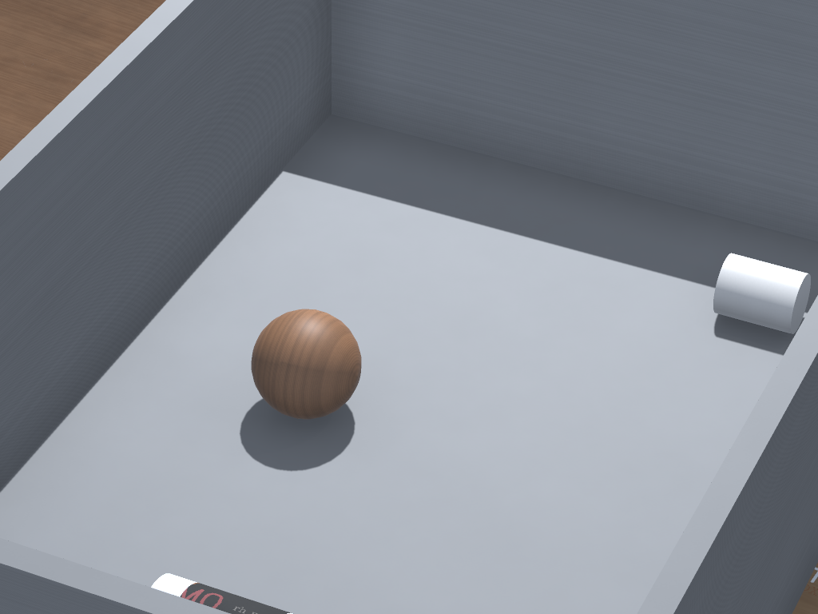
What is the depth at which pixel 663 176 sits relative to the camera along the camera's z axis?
1615 millimetres

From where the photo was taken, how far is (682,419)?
1464 millimetres

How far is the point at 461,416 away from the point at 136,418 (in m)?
0.168

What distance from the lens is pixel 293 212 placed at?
1.609 meters

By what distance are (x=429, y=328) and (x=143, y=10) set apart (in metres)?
1.997

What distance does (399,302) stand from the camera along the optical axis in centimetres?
154.2

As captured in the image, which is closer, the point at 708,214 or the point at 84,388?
the point at 84,388

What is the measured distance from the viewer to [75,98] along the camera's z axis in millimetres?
1392

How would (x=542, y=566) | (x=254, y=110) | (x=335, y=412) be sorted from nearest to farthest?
(x=542, y=566) → (x=335, y=412) → (x=254, y=110)

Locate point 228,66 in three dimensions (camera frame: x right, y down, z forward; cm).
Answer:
(-9.8, -13.1, 153.4)

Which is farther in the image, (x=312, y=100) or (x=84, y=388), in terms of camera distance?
(x=312, y=100)

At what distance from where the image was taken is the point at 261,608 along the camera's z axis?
4.199 feet

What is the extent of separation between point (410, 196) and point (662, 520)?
30.8cm

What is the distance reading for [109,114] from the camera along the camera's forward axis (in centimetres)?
141.3

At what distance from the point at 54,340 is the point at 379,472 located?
17.7cm

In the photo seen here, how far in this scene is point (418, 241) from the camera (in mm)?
1589

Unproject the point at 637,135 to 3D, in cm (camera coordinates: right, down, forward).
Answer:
(13.0, -9.8, 160.7)
